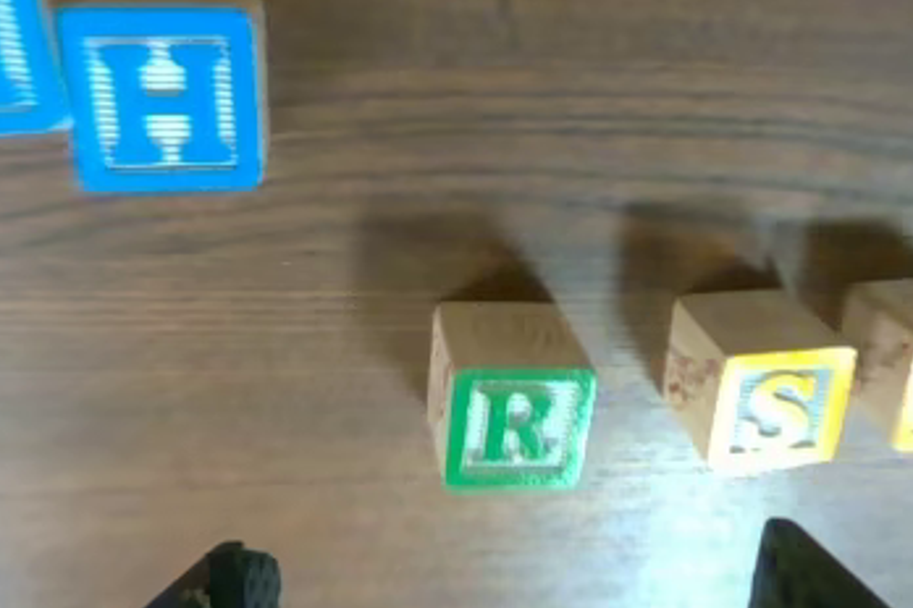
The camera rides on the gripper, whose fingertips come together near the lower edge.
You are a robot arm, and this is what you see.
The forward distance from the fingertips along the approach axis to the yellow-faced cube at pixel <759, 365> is 8.9 cm.
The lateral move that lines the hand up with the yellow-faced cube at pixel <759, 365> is 6.1 cm to the right.
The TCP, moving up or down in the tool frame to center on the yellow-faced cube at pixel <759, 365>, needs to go 2.5 cm down.
